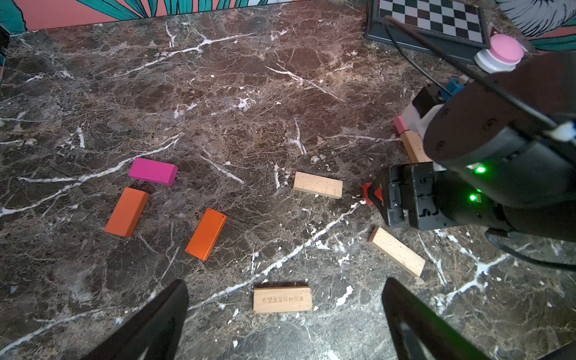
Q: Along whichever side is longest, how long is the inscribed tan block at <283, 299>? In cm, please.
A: Around 7.4 cm, longest side.
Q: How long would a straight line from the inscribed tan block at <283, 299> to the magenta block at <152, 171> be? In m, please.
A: Somewhere around 0.251 m.
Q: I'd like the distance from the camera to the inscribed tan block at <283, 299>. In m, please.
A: Maybe 0.256 m.
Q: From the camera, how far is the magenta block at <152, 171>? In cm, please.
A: 30.0 cm from the camera.
